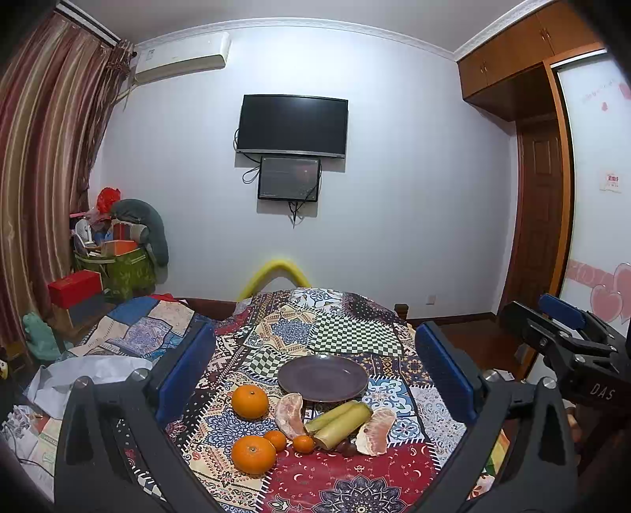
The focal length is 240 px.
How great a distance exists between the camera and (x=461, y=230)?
1790 mm

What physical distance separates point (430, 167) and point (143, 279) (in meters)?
2.313

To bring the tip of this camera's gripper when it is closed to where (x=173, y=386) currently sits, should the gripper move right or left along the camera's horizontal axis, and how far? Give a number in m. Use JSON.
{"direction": "left", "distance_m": 0.051}

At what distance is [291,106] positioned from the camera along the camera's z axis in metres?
1.435

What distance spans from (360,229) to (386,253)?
0.904 feet

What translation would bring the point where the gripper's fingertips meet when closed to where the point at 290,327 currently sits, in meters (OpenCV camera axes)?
(-0.077, 0.187, 0.581)

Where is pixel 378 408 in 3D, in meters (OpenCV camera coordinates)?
(0.121, 0.297, 0.390)

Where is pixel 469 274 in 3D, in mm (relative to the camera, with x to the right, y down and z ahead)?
(1397, 182, 1893)

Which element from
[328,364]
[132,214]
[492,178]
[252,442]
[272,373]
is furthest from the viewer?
[492,178]

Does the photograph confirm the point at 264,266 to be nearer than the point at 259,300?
No

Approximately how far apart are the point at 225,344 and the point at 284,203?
1.227 m

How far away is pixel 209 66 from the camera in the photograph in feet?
4.394

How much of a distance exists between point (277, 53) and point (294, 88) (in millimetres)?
392

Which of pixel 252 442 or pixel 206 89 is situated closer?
pixel 252 442

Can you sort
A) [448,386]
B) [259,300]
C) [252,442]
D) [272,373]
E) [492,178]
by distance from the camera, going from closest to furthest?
[448,386] < [252,442] < [272,373] < [259,300] < [492,178]

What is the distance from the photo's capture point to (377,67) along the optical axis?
1457 mm

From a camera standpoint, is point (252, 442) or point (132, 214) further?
point (132, 214)

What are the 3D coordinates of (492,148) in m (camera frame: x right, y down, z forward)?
(1.636, -0.981, 1.656)

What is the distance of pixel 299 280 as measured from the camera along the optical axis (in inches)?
68.45

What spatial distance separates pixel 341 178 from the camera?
1.632 m

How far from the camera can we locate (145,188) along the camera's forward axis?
150.4 cm

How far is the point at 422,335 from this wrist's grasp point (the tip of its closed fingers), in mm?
58

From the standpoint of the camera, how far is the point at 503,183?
1733mm

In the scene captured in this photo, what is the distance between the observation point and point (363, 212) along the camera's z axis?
169.3cm

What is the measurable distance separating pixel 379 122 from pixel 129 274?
6.755ft

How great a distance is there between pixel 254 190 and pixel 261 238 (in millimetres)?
341

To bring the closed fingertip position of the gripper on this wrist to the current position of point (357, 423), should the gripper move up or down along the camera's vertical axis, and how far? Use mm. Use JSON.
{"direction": "down", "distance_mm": 240}
